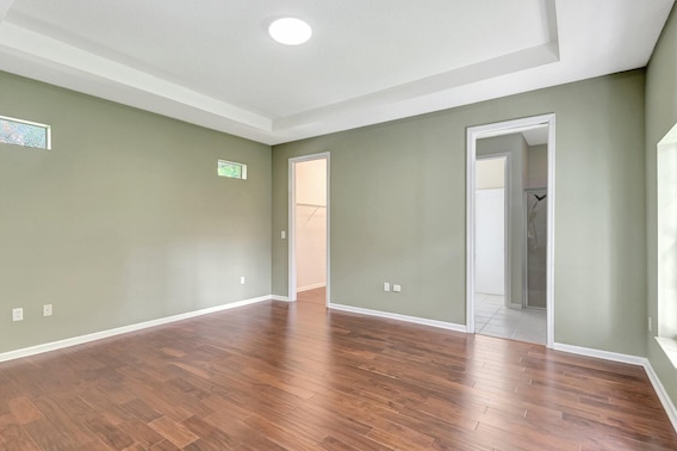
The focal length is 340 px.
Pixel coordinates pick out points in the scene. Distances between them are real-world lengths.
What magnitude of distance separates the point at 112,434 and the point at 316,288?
5.27m

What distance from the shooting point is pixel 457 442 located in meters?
2.01

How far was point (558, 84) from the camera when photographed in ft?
11.6

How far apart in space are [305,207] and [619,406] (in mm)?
5482

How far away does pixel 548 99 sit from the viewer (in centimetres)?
361

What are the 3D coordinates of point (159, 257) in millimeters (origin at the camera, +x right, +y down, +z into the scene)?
(-2333, 410, 4337)

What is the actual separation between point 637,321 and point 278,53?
13.5 ft

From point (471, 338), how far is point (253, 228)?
3628 mm

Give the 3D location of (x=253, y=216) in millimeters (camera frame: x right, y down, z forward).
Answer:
(-1440, -149, 5669)

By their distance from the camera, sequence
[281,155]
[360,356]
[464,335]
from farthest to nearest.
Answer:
[281,155], [464,335], [360,356]

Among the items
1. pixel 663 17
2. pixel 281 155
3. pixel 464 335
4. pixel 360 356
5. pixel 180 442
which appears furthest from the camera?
pixel 281 155

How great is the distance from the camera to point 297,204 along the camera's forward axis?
22.0ft

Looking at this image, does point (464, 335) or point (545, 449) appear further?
point (464, 335)

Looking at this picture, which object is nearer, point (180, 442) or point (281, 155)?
point (180, 442)

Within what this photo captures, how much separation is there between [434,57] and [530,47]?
2.72 feet

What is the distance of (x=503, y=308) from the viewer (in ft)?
17.7

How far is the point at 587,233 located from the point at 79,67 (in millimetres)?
5057

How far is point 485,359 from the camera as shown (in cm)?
329

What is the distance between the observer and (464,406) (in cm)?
241

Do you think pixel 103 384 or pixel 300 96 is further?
pixel 300 96

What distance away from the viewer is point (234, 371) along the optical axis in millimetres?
2928

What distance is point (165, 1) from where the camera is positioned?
240 cm

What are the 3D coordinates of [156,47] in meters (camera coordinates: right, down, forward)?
(-1.65, -1.61, 3.02)
